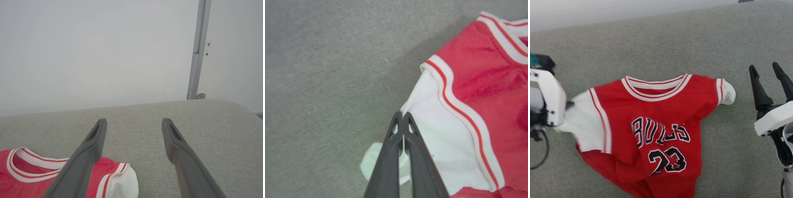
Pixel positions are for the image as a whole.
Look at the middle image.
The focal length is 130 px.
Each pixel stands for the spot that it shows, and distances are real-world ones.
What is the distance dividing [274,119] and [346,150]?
8.1 cm

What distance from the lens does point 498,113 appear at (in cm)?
13.2

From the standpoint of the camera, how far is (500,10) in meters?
0.153

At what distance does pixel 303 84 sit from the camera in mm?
142

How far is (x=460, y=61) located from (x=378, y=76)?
0.280 feet

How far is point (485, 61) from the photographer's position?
0.131m

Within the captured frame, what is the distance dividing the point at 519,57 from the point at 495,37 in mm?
36

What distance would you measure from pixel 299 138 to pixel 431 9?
201 mm

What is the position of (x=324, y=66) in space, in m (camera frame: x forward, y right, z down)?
(0.143, -0.075, -0.034)

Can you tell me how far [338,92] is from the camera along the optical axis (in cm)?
14.4

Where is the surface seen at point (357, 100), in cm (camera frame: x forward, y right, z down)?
(14.6, -4.1, 0.1)

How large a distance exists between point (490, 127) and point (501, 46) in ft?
0.284

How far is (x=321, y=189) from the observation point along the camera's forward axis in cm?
14.9

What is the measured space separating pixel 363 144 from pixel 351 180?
4.3cm

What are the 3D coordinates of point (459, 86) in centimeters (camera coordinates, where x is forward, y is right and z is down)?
(13.0, 6.3, -1.3)

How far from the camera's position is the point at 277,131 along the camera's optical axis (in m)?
0.143

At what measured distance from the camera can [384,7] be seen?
14.5 centimetres

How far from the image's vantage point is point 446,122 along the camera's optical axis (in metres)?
0.127
